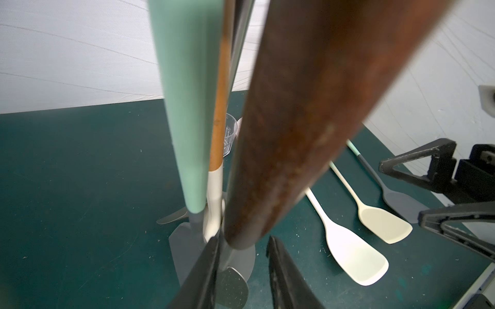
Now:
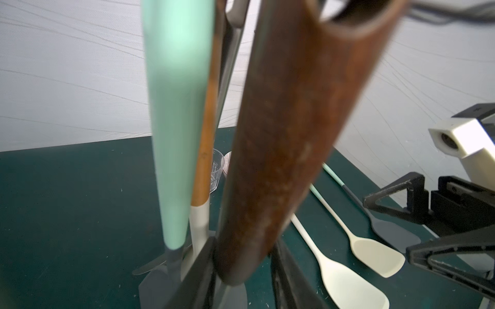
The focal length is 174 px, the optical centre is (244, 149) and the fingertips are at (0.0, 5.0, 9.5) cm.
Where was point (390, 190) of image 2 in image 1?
[412, 156]
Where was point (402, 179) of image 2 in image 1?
[429, 145]
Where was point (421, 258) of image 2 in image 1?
[434, 222]
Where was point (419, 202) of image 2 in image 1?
[442, 170]
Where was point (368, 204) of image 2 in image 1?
[384, 168]
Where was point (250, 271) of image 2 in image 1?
[254, 241]
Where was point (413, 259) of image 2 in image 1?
[424, 223]
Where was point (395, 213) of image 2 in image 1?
[412, 179]
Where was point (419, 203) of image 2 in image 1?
[442, 172]
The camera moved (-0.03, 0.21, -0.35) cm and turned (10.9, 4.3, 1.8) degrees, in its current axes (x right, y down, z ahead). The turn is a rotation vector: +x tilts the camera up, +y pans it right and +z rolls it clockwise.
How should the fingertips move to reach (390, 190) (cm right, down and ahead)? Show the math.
In image 1: (412, 156)
Lens distortion: small
Corrected for the turn = (412, 156) rotated by (-10.9, -4.3, -1.8) degrees = (392, 183)
Shift in y = 183 - 190 = -7 px, too small to triangulate
Estimated depth ~ 24.6 cm
Right of the camera ~ 20.8 cm
Down from the camera ~ 5.5 cm
Offset = (right, down, depth) - fingertips = (20.8, 5.5, 24.6) - (0.0, 5.0, 9.5) = (20.8, 0.5, 15.1) cm
If I closed now, would that point be between the fingertips? no
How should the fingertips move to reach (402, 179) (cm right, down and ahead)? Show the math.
In image 1: (429, 145)
Lens distortion: small
Corrected for the turn = (429, 145) rotated by (-10.9, -4.3, -1.8) degrees = (405, 172)
Shift in y = 172 - 179 = -7 px, too small to triangulate
Estimated depth ~ 24.3 cm
Right of the camera ~ 22.2 cm
Down from the camera ~ 4.1 cm
Offset = (right, down, depth) - fingertips = (22.2, 4.1, 24.3) - (0.0, 5.0, 9.5) = (22.2, -0.9, 14.8) cm
If I closed now, would that point be between the fingertips? no
